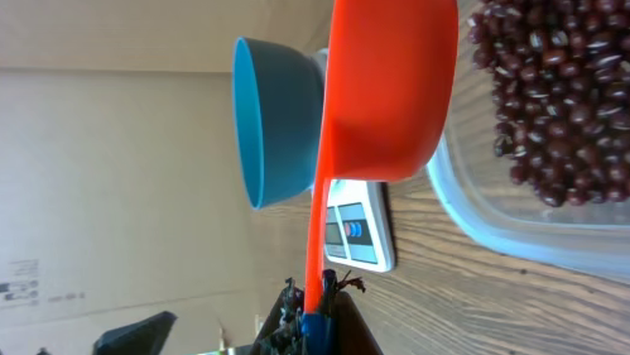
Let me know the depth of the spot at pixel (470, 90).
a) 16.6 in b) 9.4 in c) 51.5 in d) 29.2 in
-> b
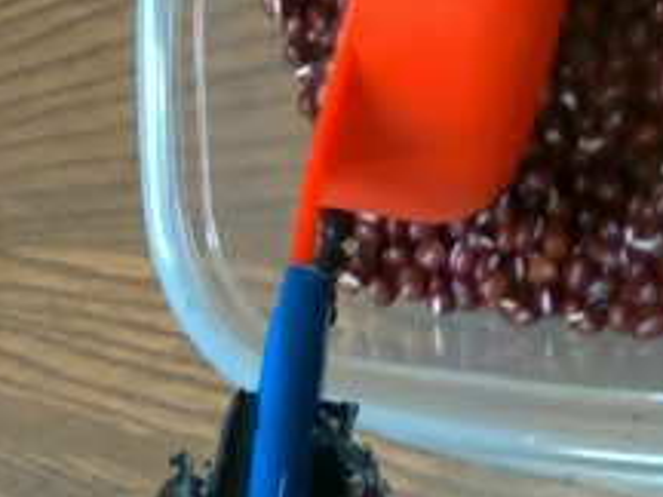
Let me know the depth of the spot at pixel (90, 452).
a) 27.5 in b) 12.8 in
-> b
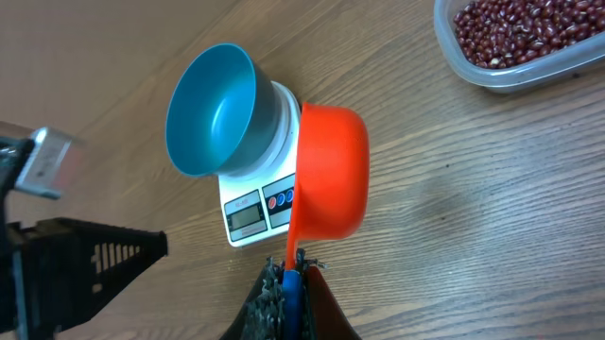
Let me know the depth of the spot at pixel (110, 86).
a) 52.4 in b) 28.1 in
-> b
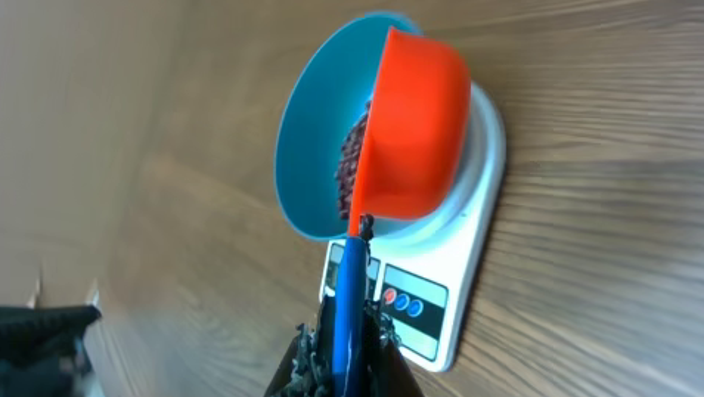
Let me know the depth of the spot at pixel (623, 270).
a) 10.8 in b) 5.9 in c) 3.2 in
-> a
